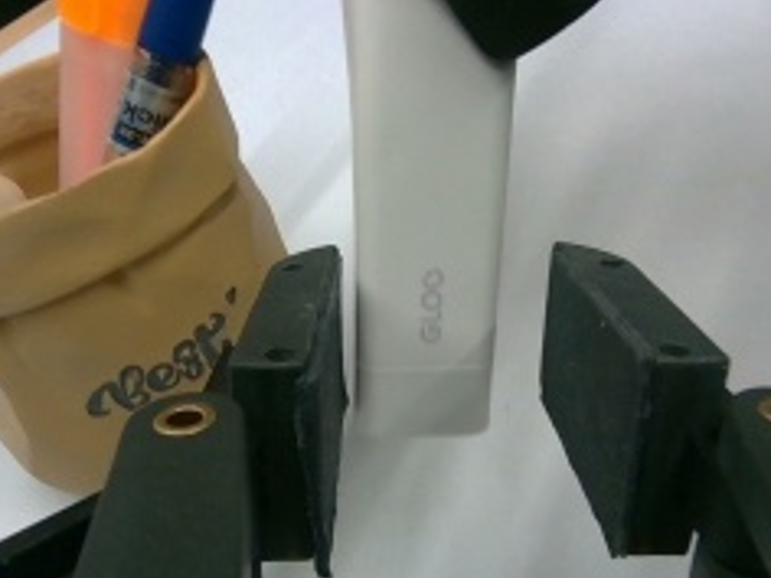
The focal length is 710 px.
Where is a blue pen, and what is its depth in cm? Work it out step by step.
Position in the image: (158, 93)
Endpoints: (140, 44), (196, 59)
Apparent span = √((196 - 140)² + (59 - 44)²) = 58 px
Real span ≈ 1.1 cm
Distance = focal length · real span / apparent span = 710 · 1.1 / 58 = 13.5 cm
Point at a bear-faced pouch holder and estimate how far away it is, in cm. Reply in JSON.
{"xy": [89, 311], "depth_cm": 13.6}
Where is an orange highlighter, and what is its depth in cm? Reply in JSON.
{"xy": [93, 60], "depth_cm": 14.5}
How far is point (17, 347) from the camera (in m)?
0.136
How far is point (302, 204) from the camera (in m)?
0.240
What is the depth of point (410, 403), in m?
0.105
